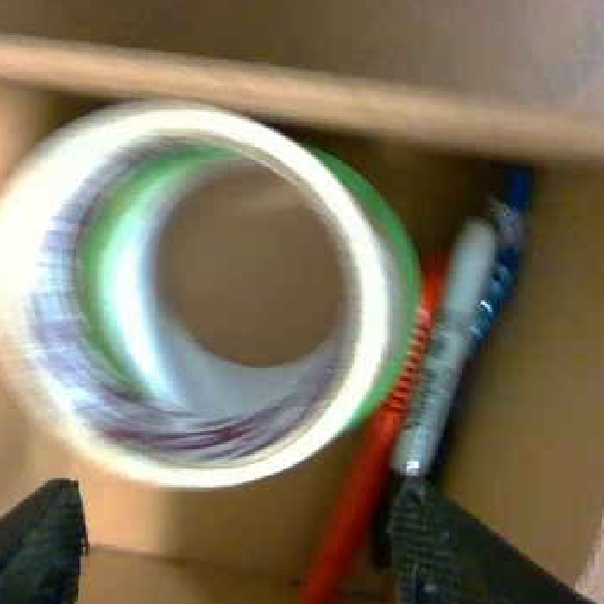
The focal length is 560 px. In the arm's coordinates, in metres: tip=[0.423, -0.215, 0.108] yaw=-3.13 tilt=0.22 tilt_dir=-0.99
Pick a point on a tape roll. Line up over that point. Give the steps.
Tape roll: at (175, 449)
Spot straight below the gripper: (279, 317)
Offset right in the picture ≈ -0.024 m
Offset up in the picture ≈ -0.019 m
Picture right, in the arm's axes = (cos(yaw), sin(yaw)) = (cos(-3.13), sin(-3.13)) = (-1.000, -0.012)
Picture up, in the arm's axes = (-sin(yaw), cos(yaw)) = (0.012, -1.000)
Move = offset right × picture right + offset up × picture up = -0.024 × (-1.000, -0.012) + (-0.019) × (0.012, -1.000) = (0.024, 0.019) m
New position = tip + move = (0.423, -0.215) + (0.024, 0.019) = (0.447, -0.196) m
Distance to move = √(0.024² + 0.019²) = 0.031 m
Lined up already (within 0.02 m)? 0.031 ≥ 0.02, so no
